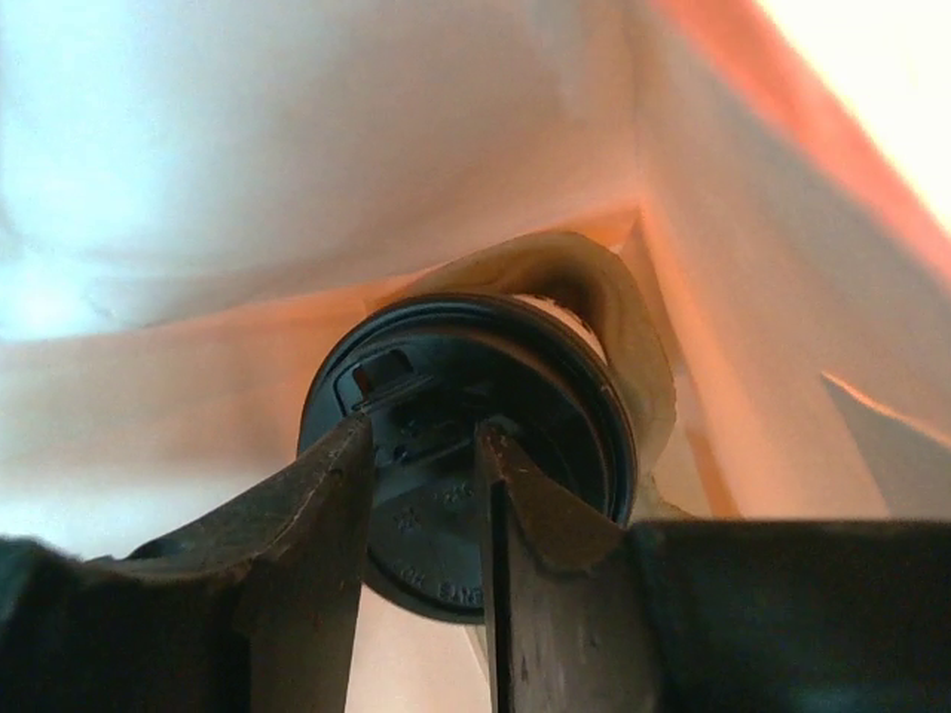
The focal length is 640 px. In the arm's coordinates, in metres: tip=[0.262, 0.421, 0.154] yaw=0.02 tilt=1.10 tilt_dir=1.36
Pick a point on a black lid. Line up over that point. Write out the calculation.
Black lid: at (452, 363)
Going straight down, the gripper lands at: (405, 432)
Error right in the image ≈ 0.010 m
Error up in the image ≈ 0.017 m
Image right, in the arm's axes = (cos(yaw), sin(yaw)) = (cos(0.02), sin(0.02)) = (1.000, 0.020)
Image up, in the arm's axes = (-sin(yaw), cos(yaw)) = (-0.020, 1.000)
Move = error right * image right + error up * image up = 0.010 * (1.000, 0.020) + 0.017 * (-0.020, 1.000) = (0.010, 0.017) m
New position = tip + move = (0.262, 0.421) + (0.010, 0.017) = (0.272, 0.438) m
Length of the move = sqrt(0.010^2 + 0.017^2) = 0.01972 m
Lined up already (within 0.02 m)? 0.01972 < 0.02, so yes
